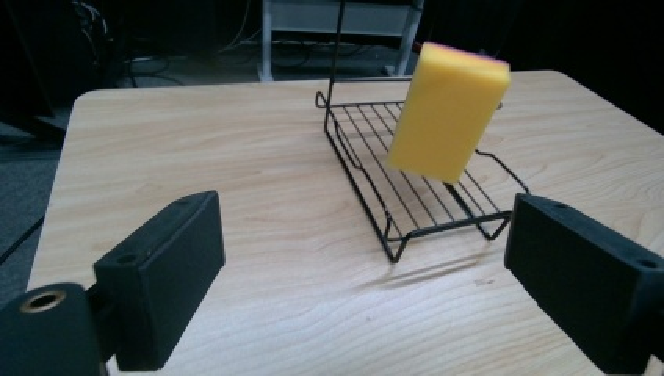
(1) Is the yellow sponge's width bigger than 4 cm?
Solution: yes
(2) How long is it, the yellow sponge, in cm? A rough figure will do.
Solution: roughly 11 cm
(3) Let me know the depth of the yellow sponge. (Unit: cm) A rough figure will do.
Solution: roughly 26 cm
